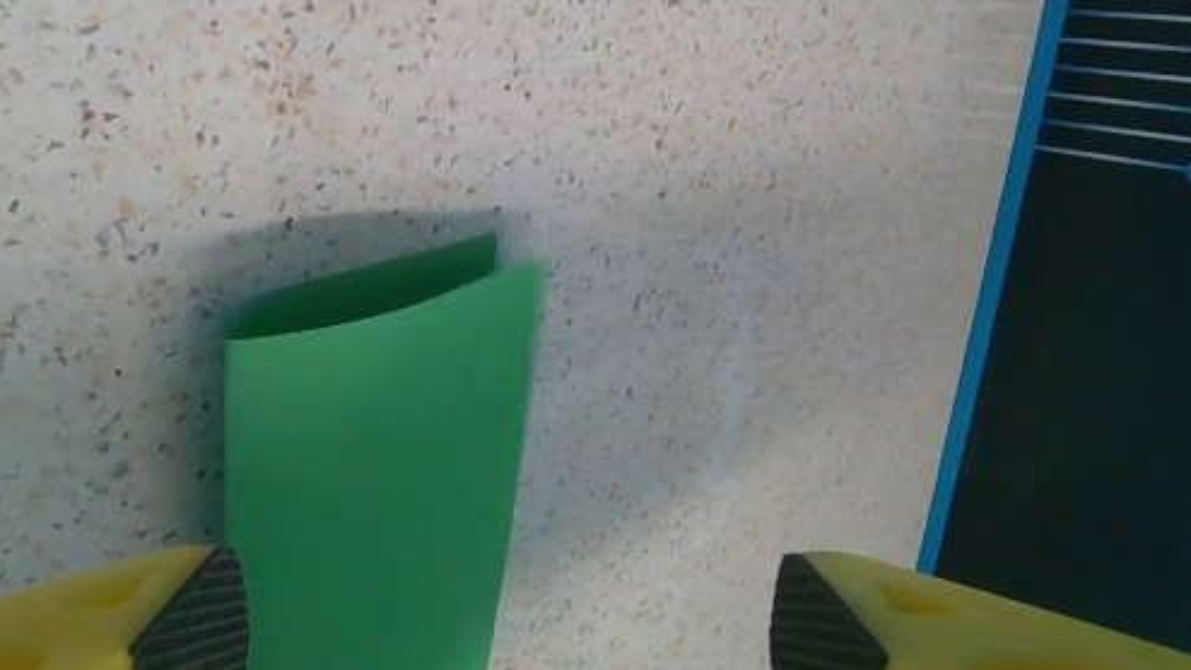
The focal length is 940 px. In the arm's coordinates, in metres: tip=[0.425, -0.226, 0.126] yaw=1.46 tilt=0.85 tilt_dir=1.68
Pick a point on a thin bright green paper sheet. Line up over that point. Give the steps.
Thin bright green paper sheet: at (379, 381)
Going straight down, the gripper lands at: (36, 312)
Error right in the image ≈ 0.067 m
Error up in the image ≈ -0.033 m
Image right, in the arm's axes = (cos(yaw), sin(yaw)) = (cos(1.46), sin(1.46)) = (0.111, 0.994)
Image up, in the arm's axes = (-sin(yaw), cos(yaw)) = (-0.994, 0.111)
Move = error right × image right + error up × image up = 0.067 × (0.111, 0.994) + (-0.033) × (-0.994, 0.111) = (0.040, 0.063) m
Goal = tip + move = (0.425, -0.226) + (0.040, 0.063) = (0.465, -0.163) m
Length of the move = √(0.040² + 0.063²) = 0.075 m
Lined up before the move (within 0.02 m)? 0.075 ≥ 0.02, so no
